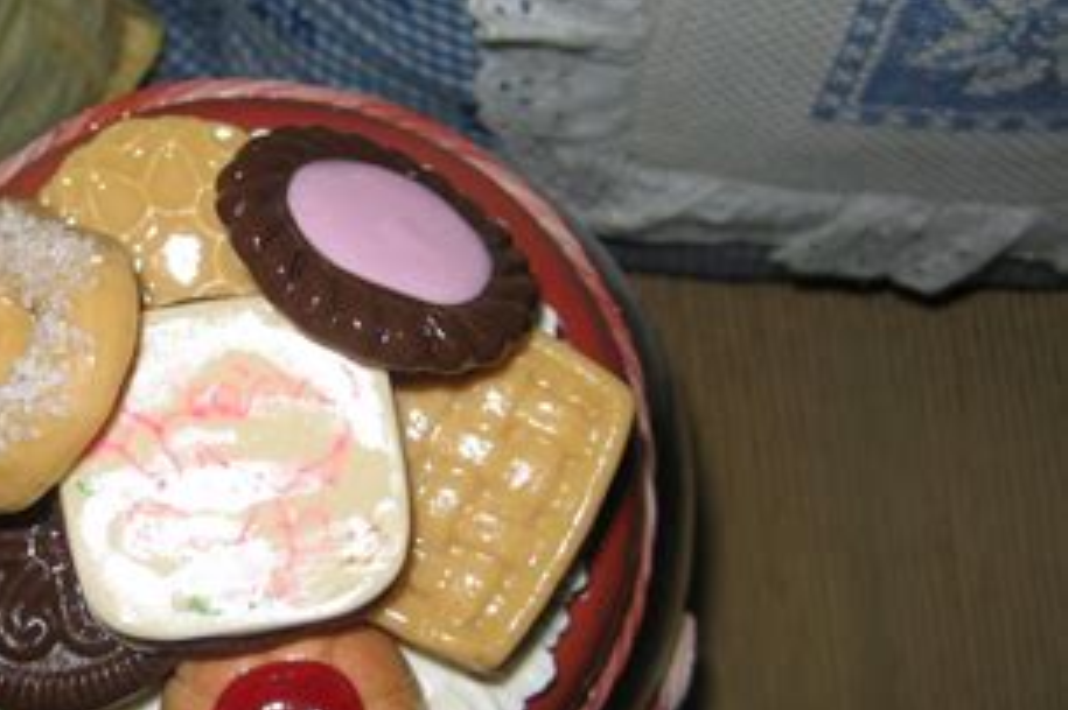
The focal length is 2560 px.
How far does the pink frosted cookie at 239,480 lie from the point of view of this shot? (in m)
Depth: 0.440 m.
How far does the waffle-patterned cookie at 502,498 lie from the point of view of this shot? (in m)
Depth: 0.455 m.
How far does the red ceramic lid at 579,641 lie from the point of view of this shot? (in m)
Depth: 0.481 m.
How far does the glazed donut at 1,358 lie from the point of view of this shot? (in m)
Depth: 0.425 m.
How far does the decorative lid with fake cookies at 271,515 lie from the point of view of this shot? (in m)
Depth: 0.436 m.
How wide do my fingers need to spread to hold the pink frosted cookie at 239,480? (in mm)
63 mm
